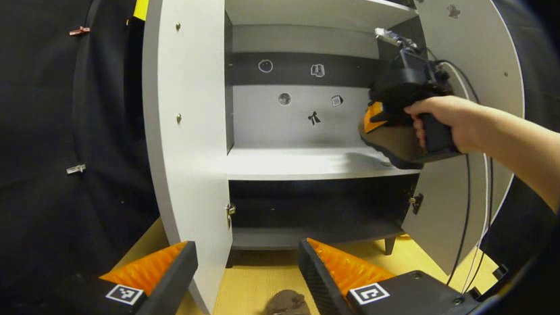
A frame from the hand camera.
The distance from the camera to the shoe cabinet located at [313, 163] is 479 millimeters.
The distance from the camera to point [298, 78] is 625 millimeters.
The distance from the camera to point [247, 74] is 607 millimeters.
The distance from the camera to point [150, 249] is 512 millimeters.
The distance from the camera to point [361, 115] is 682 millimeters.
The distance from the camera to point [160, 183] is 153 millimeters.
